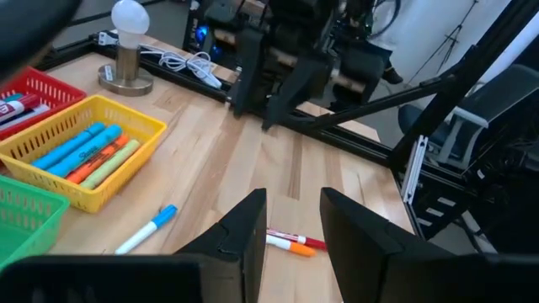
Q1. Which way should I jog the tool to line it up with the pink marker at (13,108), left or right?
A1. left

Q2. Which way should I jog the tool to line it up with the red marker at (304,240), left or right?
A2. right

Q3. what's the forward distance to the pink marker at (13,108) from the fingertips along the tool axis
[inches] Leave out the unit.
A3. 9.6

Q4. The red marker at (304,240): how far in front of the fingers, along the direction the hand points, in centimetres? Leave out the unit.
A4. 22.0

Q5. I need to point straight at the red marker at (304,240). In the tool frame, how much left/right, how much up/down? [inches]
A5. 1.4 right and 7.4 down

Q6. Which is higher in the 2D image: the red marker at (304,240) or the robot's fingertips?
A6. the robot's fingertips

